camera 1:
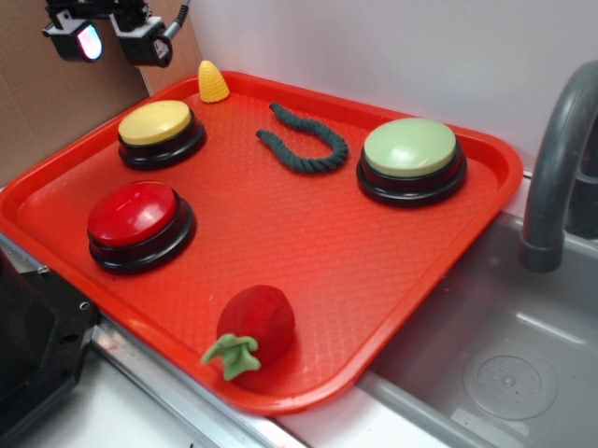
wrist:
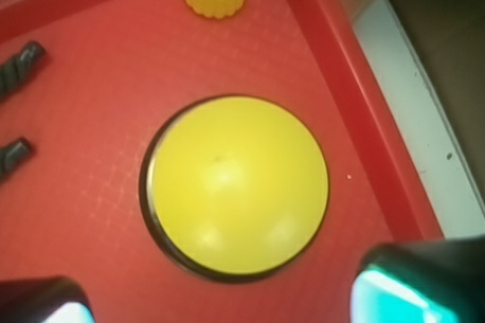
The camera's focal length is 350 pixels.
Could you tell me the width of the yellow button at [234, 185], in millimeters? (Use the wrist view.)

71 millimeters.

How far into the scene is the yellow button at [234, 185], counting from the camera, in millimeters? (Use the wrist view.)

132 millimeters.

